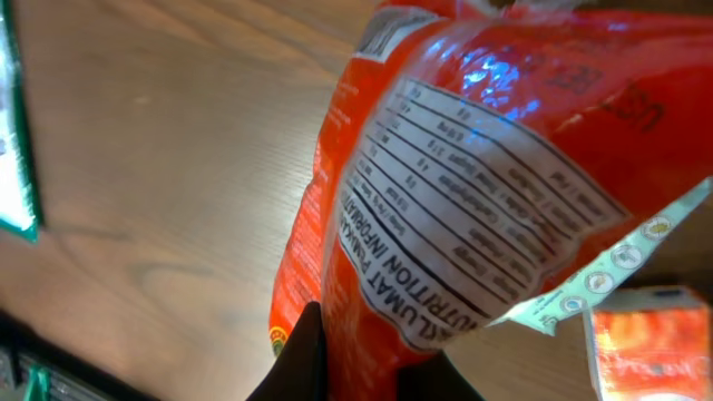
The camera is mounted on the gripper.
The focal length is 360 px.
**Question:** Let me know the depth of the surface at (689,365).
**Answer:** That's 0.186 m.

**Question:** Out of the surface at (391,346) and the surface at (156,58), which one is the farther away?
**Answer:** That's the surface at (156,58).

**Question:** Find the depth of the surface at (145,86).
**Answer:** Somewhere near 0.263 m.

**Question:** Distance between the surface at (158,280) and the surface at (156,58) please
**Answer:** They're about 0.194 m apart.

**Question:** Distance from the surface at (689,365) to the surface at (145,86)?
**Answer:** They're about 0.376 m apart.

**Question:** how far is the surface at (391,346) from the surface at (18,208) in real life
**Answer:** Straight line: 0.421 m.

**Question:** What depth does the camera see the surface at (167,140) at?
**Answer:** I'd estimate 0.273 m.

